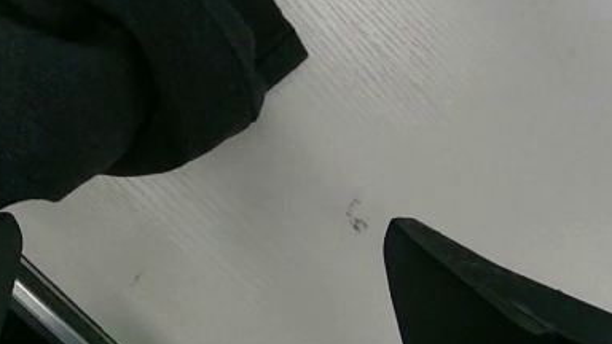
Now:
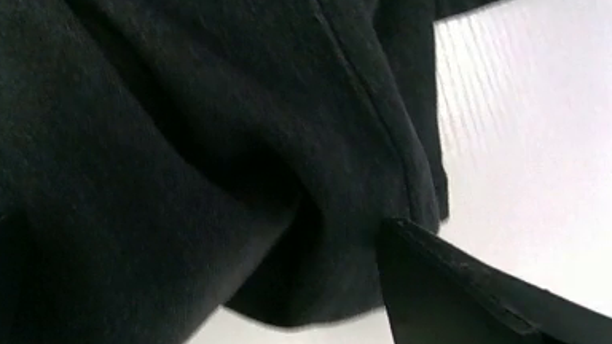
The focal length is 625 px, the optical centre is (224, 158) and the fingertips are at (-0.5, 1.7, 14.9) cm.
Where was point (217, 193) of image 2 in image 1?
[66, 46]
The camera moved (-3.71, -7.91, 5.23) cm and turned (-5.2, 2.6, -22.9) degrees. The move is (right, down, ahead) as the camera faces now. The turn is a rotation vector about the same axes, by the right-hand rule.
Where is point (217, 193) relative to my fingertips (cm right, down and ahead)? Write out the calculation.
Same point in image 1: (66, 46)
Lens distortion: small
Corrected for the turn = (66, 46) rotated by (5.2, -2.6, 22.9) degrees = (102, -75)
Shift in y = -75 - 193 = -268 px
Pixels from centre = -75 - 158 = -233 px
Depth = (focal length * move down - pixels from centre * move ahead) / shift = (625 * (-7.91) - (-233) * 5.23) / (-268) = (-4943.75 - (-1218.59)) / (-268) = -3725.16 / (-268) = 13.9 cm
Right of the camera = (x - centre x) * depth / focal length = (217 - 224) * 13.9 / 625 = -0.2 cm
Down from the camera = (y - centre y) * depth / focal length = (193 - 158) * 13.9 / 625 = 0.8 cm
Offset = (right, down, depth) - fingertips = (-0.2, 0.8, 13.9) - (-0.5, 1.7, 14.9) = (0.3, -0.9, -1.0) cm
Between the fingers? maybe
